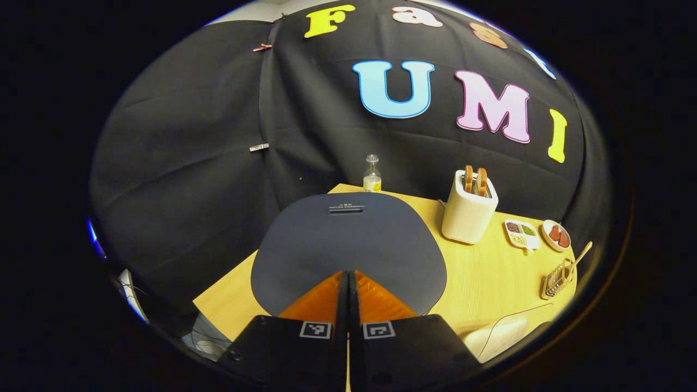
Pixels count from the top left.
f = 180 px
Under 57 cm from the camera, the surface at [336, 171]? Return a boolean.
false
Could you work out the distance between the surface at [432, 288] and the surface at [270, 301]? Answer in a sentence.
The real-world distance between the surface at [432, 288] and the surface at [270, 301] is approximately 15.0 cm.
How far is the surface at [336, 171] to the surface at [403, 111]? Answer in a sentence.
The vector from the surface at [336, 171] to the surface at [403, 111] has a length of 44.5 cm.
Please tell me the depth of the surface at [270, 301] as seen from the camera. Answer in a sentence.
The camera is separated from the surface at [270, 301] by 11.9 cm.
